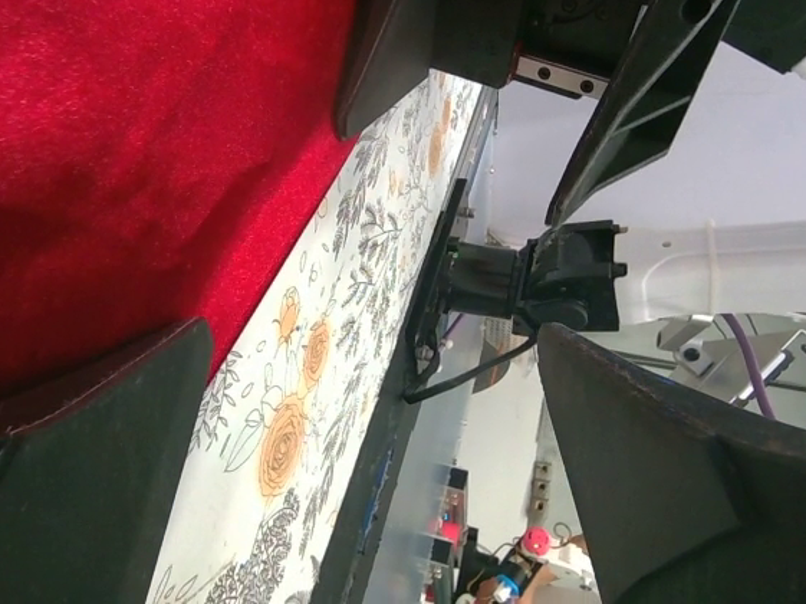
- Under 50 mm from my fingertips to the cloth near x=134, y=68? Yes or no?
= no
